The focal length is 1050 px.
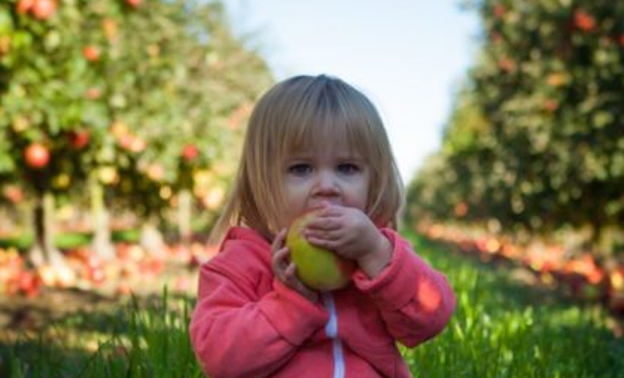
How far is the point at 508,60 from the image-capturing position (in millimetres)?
15252

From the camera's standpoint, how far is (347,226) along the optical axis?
7.70 feet

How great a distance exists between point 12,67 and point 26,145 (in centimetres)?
178

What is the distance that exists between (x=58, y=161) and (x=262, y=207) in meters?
8.60

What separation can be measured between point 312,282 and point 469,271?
5142 millimetres

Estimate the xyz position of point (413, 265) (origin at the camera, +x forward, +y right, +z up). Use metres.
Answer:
(2.44, 0.24, -0.18)

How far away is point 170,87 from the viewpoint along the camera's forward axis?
12029 mm

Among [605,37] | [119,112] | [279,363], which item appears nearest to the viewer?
[279,363]

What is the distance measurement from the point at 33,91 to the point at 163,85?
10.7ft

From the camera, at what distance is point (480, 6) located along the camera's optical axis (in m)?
16.6

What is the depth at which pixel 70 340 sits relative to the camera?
178 inches

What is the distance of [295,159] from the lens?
255cm

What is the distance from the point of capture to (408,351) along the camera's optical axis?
12.4 ft

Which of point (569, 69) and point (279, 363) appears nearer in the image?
point (279, 363)

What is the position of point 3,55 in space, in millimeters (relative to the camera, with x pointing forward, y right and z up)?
(7495, -2174, 938)

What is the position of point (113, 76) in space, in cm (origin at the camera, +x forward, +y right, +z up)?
(1041, -194, 110)

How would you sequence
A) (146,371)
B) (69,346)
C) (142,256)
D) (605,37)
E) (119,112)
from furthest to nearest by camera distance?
(142,256), (119,112), (605,37), (69,346), (146,371)

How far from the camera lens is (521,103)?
14.3 metres

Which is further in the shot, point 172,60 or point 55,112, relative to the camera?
point 172,60

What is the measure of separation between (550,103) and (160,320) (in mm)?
10871

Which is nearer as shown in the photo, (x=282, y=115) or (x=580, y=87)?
(x=282, y=115)

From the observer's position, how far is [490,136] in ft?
56.1

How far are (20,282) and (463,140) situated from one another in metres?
23.2
